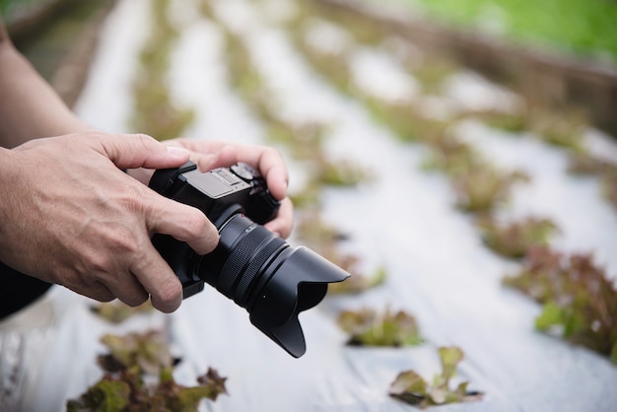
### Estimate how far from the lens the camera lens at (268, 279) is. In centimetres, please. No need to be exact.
77 centimetres

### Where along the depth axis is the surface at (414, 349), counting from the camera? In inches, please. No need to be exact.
39 inches

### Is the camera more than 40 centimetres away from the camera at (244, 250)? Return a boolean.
true

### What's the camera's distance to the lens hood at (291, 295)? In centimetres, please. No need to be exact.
76 centimetres

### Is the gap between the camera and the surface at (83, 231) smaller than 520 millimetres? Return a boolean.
false

